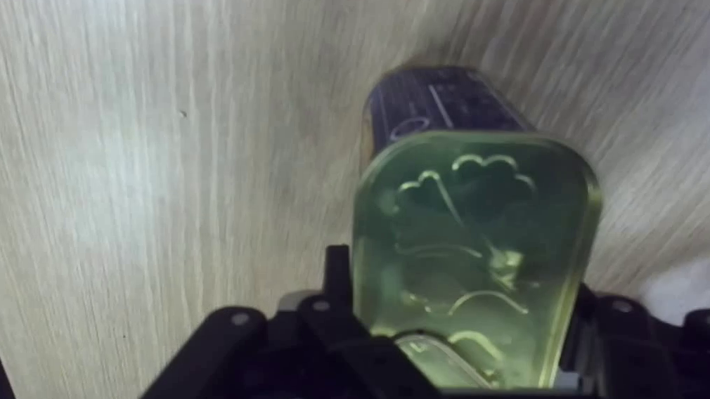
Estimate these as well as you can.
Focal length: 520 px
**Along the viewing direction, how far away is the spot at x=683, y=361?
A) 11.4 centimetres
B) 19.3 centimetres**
A

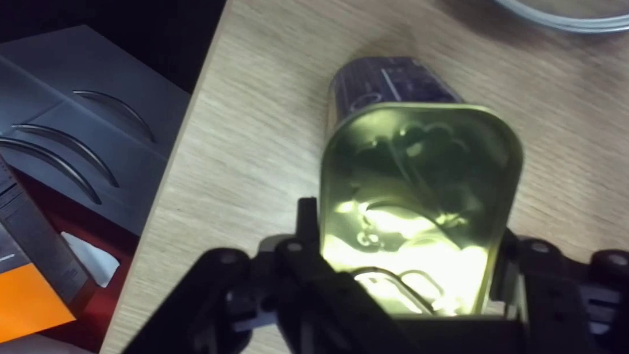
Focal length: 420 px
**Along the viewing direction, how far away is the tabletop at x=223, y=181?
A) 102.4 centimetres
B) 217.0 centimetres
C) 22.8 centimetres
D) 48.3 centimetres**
C

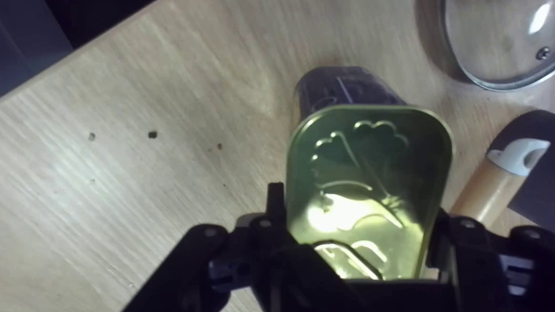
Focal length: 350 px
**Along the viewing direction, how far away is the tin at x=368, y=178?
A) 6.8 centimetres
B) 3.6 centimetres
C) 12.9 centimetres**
C

